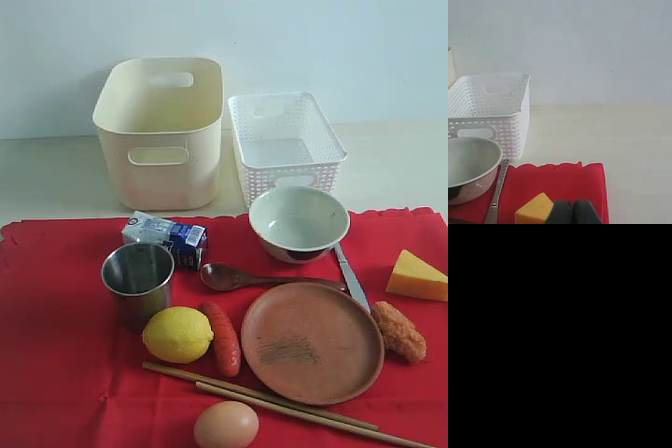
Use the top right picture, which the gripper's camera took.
fingertips to the cheese seen at <533, 215>, forward component along the tool axis only? A rough figure will do.
189 millimeters
Lateral shift needed to align the end effector with the cheese seen at <533, 215>? A rough figure will do.
left by 41 millimeters
